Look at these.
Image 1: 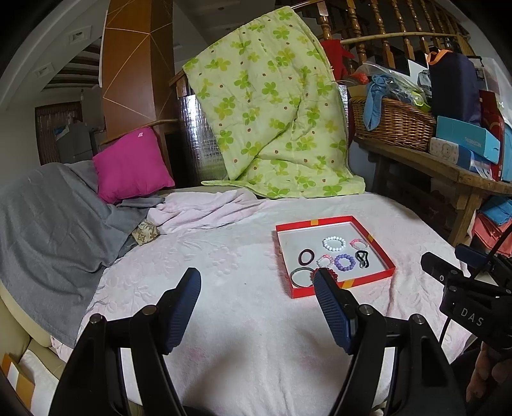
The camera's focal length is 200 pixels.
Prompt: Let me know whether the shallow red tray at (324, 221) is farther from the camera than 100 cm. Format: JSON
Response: {"answer": false}

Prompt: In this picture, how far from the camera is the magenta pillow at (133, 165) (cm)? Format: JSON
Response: {"answer_cm": 76}

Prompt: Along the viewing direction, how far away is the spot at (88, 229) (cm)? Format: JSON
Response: {"answer_cm": 55}

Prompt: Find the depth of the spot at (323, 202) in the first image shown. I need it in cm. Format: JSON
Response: {"answer_cm": 80}

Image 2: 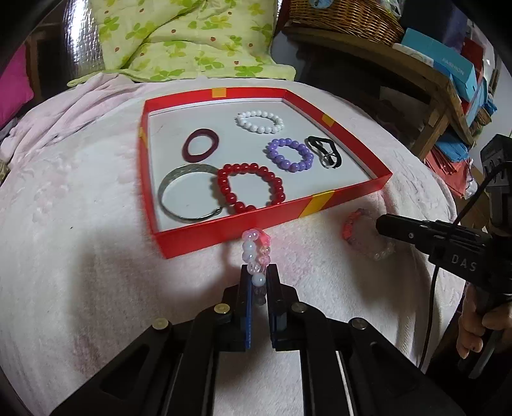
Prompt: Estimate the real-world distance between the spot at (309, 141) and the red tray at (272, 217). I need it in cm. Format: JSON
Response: {"answer_cm": 15}

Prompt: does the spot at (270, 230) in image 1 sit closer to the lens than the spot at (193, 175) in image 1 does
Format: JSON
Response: {"answer": true}

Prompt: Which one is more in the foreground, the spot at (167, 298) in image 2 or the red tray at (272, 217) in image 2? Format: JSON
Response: {"answer": "spot at (167, 298) in image 2"}

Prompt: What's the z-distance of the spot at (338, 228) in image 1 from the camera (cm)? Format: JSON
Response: {"answer_cm": 59}

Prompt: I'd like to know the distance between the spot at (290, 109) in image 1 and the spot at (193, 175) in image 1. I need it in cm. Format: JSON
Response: {"answer_cm": 71}

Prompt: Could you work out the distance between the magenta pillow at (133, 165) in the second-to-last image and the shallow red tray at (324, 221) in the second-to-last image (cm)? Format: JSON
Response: {"answer_cm": 85}

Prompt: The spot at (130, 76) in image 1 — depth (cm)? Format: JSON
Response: {"answer_cm": 70}

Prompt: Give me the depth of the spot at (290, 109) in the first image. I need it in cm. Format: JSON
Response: {"answer_cm": 95}

